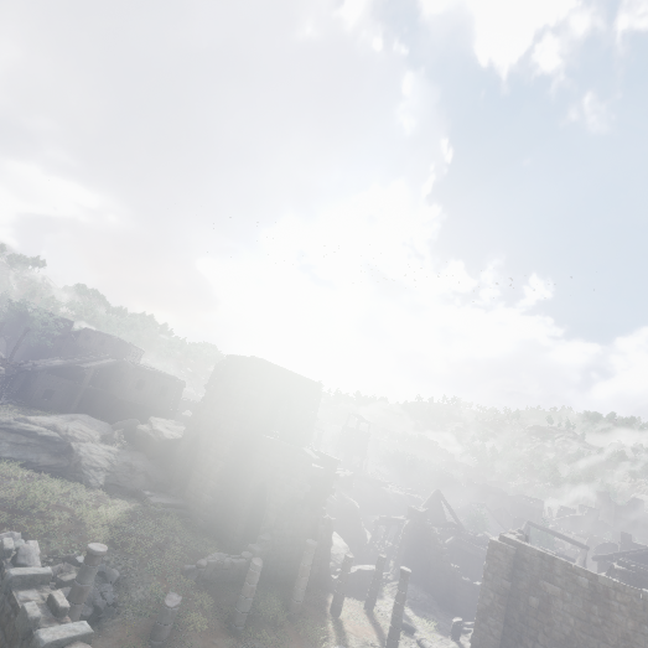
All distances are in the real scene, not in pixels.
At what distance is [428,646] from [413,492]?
40.7m

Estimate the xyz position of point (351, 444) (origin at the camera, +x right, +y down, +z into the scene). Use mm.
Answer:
(4860, 20601, 67860)

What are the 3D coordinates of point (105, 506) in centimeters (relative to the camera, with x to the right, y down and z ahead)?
(-1129, 955, 2163)

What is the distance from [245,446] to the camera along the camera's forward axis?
84.8ft

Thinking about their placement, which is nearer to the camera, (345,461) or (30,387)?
(30,387)

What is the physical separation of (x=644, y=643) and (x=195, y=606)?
18.3 metres

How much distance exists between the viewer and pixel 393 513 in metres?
53.6

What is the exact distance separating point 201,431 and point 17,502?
1092 centimetres

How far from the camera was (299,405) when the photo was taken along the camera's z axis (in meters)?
28.8

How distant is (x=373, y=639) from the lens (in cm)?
2062

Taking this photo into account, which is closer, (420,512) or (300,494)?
(300,494)

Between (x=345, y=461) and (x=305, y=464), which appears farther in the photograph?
(x=345, y=461)

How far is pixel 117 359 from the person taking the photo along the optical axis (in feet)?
130

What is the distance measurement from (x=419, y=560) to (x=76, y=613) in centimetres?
2615

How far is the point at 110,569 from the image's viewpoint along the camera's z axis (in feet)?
54.4

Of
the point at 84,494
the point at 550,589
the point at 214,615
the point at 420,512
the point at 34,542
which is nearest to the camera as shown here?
the point at 34,542

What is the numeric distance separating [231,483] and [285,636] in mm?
9232

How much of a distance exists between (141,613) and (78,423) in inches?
677

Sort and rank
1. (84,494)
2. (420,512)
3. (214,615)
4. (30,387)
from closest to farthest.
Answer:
(214,615) → (84,494) → (420,512) → (30,387)

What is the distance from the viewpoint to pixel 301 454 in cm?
2239

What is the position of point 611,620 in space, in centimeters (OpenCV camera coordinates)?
(1227, 1264, 1660)

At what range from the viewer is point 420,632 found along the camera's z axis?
2351 cm

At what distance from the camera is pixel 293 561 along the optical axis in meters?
22.6
